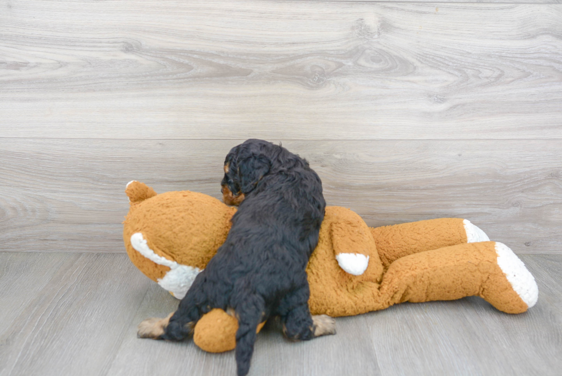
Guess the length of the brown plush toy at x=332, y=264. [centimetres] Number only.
68.0
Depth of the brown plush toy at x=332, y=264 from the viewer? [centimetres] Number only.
88.7
